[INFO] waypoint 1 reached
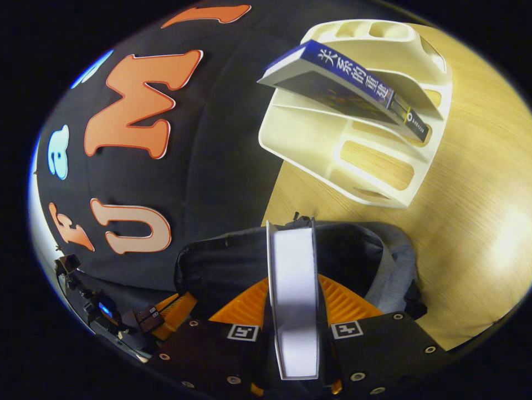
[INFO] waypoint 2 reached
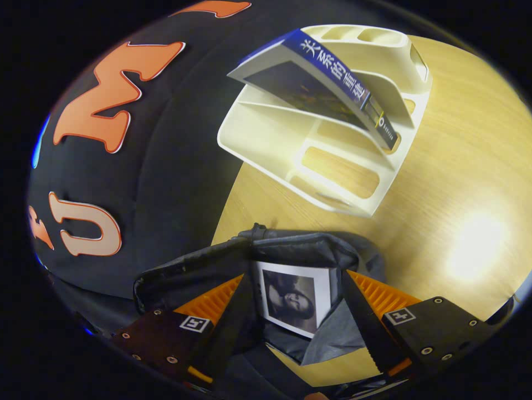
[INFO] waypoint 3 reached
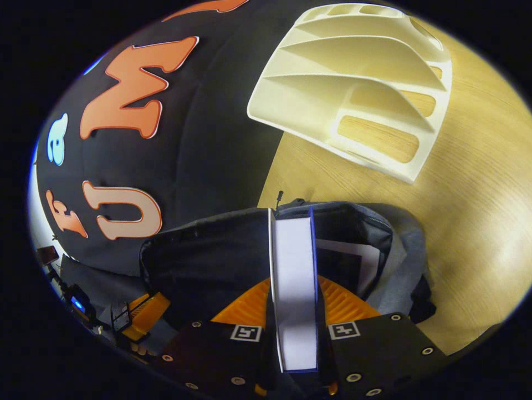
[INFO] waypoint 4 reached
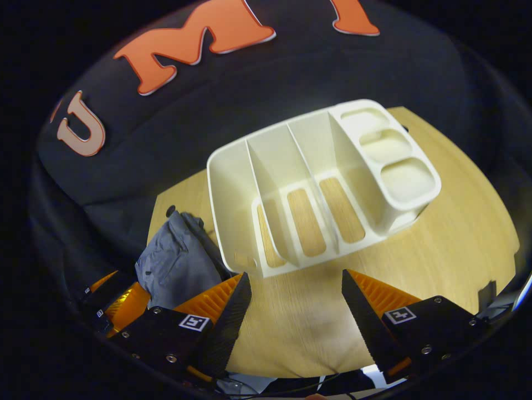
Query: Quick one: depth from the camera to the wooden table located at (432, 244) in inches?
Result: 9.2 inches
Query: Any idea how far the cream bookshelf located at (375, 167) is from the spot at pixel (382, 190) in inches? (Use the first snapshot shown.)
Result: 2.1 inches
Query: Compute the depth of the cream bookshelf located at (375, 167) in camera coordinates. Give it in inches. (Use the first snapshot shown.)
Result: 11.4 inches
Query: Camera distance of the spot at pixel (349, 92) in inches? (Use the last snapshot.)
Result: 16.6 inches
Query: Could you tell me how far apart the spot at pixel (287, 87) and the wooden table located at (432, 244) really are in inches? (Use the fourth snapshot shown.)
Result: 22.6 inches
